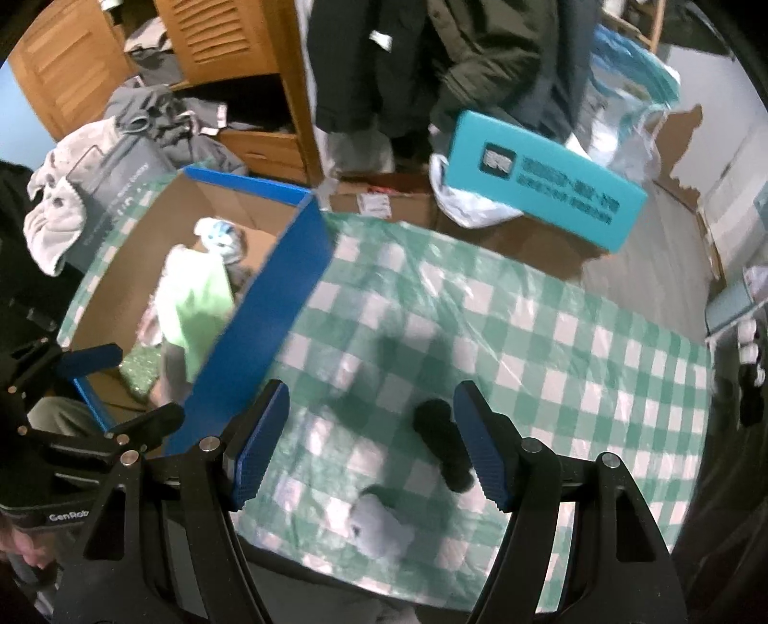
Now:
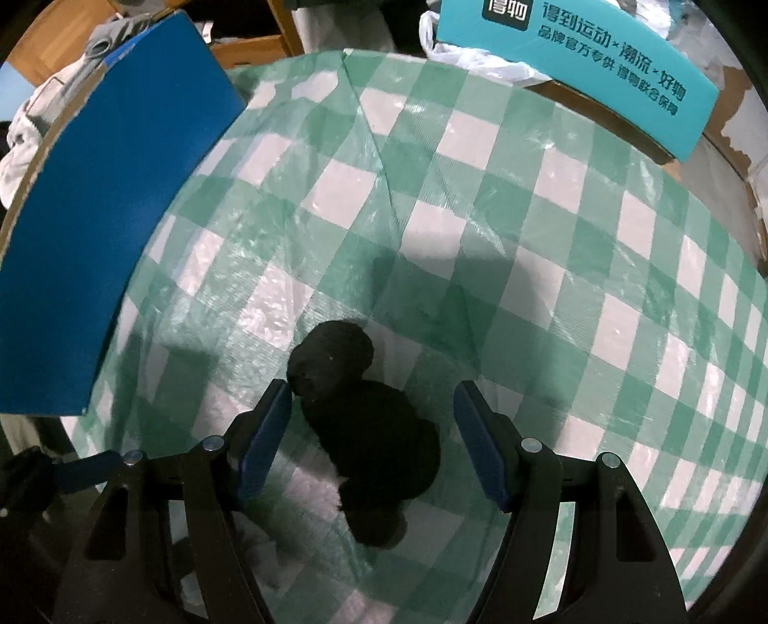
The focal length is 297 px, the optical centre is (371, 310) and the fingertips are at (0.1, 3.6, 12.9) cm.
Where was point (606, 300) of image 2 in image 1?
[547, 372]
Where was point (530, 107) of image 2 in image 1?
[510, 271]
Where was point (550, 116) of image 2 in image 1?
[521, 276]
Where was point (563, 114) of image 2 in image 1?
[528, 273]
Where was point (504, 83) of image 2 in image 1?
[497, 255]
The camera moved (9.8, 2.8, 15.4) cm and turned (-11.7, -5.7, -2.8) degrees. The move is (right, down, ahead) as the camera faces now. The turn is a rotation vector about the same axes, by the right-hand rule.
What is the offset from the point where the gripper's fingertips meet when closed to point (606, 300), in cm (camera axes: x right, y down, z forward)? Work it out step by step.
In image 1: (547, 372)
Lens distortion: too large to triangulate
Estimated depth ~ 12.4 cm
Right of the camera ~ 12.8 cm
Down from the camera ~ -0.6 cm
Offset = (right, down, depth) - fingertips = (12.8, -0.6, 12.4) - (0.1, 3.6, 12.9) = (12.7, -4.2, -0.5) cm
Between the fingers? no
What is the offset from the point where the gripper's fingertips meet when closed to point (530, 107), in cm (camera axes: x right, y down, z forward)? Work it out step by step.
In image 1: (510, 271)
Lens distortion: too large to triangulate
Estimated depth ~ 13.3 cm
Right of the camera ~ 9.9 cm
Down from the camera ~ -12.7 cm
Offset = (right, down, depth) - fingertips = (9.9, -12.7, 13.3) - (0.1, 3.6, 12.9) = (9.8, -16.3, 0.4) cm
Between the fingers? no
